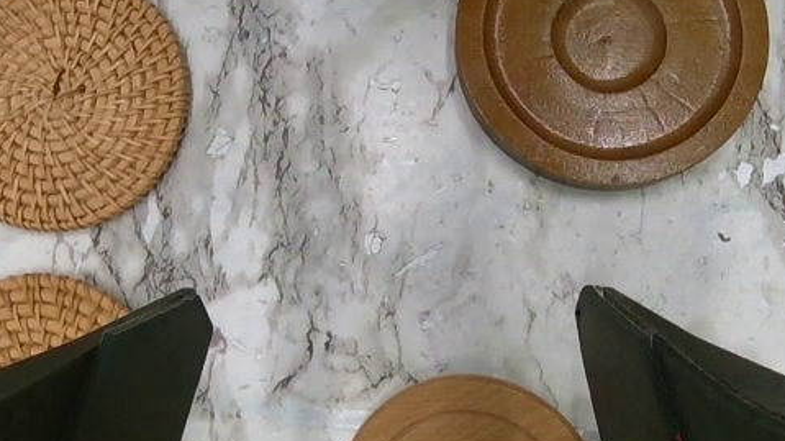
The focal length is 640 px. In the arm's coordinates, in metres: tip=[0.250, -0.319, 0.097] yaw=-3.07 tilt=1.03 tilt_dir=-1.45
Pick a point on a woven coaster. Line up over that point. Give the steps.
Woven coaster: at (64, 87)
Going straight down, the gripper lands at: (417, 311)
Offset right in the picture ≈ -0.131 m
Offset up in the picture ≈ 0.084 m
Picture right, in the arm's axes = (cos(yaw), sin(yaw)) = (cos(-3.07), sin(-3.07)) = (-0.997, -0.072)
Picture up, in the arm's axes = (-sin(yaw), cos(yaw)) = (0.072, -0.997)
Move = offset right × picture right + offset up × picture up = -0.131 × (-0.997, -0.072) + 0.084 × (0.072, -0.997) = (0.137, -0.074) m
New position = tip + move = (0.250, -0.319) + (0.137, -0.074) = (0.387, -0.393) m
Length of the move = √(0.137² + (-0.074)²) = 0.156 m
Lined up before the move (within 0.02 m)? 0.156 ≥ 0.02, so no
